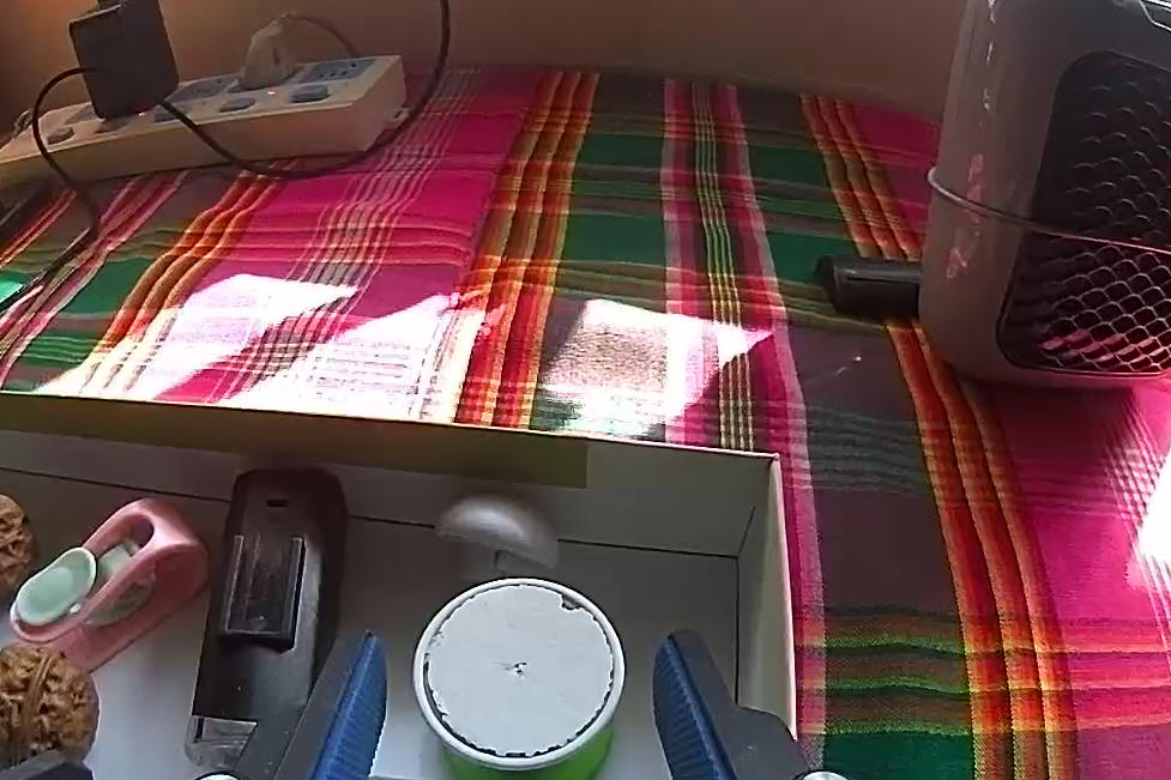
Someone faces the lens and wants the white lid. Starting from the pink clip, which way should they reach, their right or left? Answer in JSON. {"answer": "left"}
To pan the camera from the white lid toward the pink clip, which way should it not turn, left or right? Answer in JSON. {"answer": "right"}
